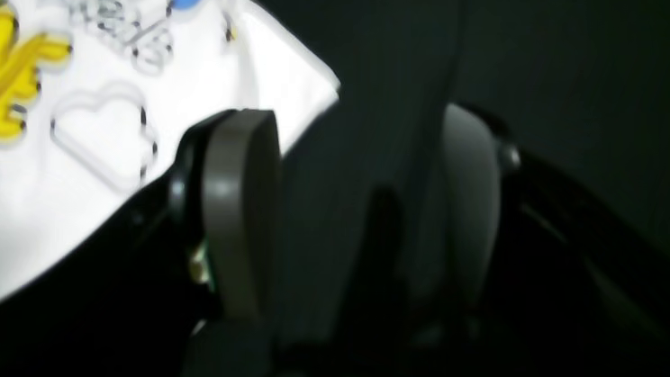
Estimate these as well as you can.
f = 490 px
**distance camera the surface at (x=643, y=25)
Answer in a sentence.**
From where the picture was taken, the surface at (x=643, y=25) is about 11 inches away.

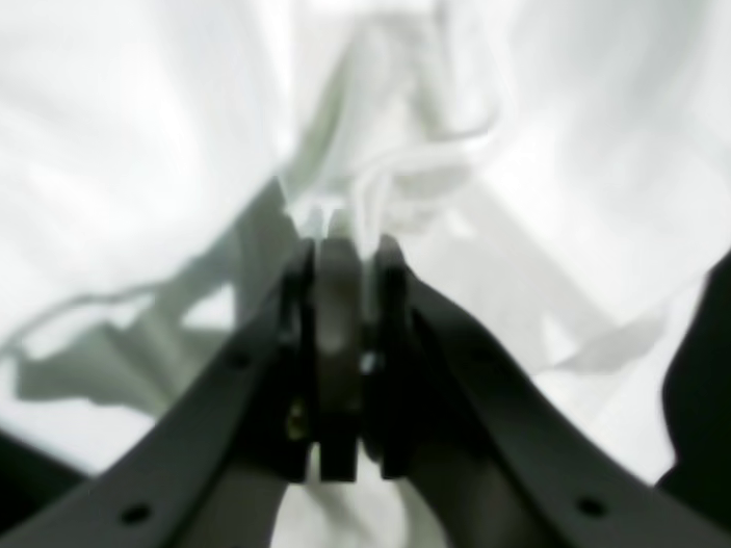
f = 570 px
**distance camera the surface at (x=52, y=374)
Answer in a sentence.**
From where the picture was taken, the surface at (x=52, y=374) is about 6 inches away.

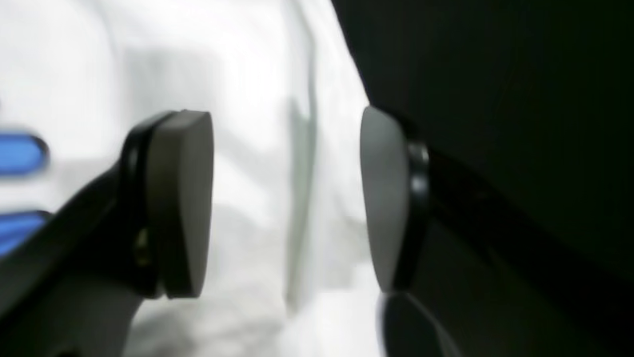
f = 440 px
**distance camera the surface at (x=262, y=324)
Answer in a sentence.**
From where the picture was taken, the surface at (x=262, y=324) is about 8 inches away.

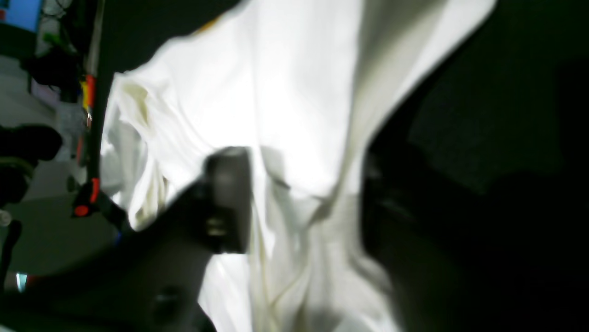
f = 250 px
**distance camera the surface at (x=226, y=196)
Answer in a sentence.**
From where the picture was taken, the surface at (x=226, y=196) is about 3 inches away.

